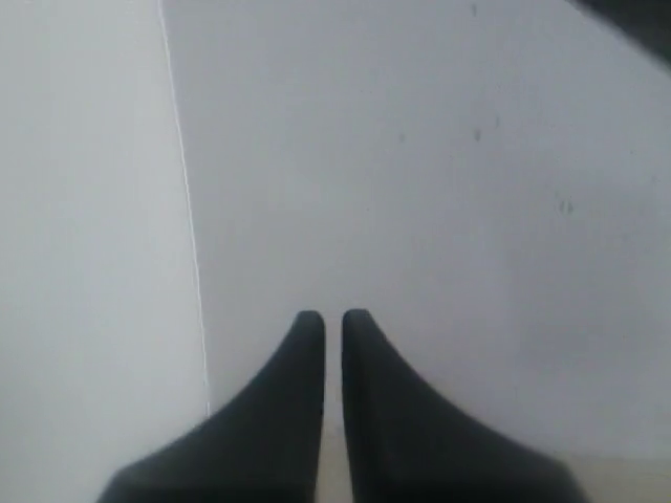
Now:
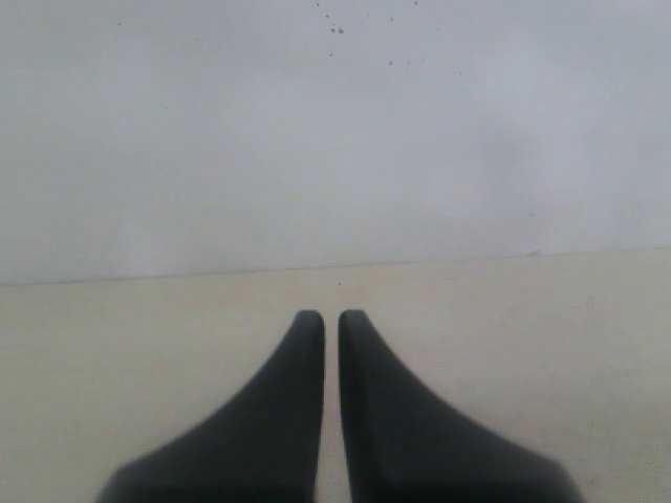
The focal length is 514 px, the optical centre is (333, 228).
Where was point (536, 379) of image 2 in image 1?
out of view
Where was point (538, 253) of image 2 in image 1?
out of view
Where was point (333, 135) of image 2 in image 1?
[555, 311]
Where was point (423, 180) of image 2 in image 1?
[659, 364]
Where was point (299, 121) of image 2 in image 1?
[518, 295]
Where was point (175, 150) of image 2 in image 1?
[399, 315]
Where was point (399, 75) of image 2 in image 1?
[630, 257]
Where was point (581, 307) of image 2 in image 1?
out of view
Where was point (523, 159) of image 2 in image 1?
out of view
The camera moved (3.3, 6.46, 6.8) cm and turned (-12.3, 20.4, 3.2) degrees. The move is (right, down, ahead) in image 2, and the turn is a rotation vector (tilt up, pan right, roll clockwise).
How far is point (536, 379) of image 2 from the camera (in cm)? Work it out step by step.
In image 1: out of view, so can't triangulate
Depth by eye ≈ 54.1 cm
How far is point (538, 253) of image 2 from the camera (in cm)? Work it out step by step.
In image 1: out of view, so can't triangulate
Depth by eye ≈ 77.4 cm
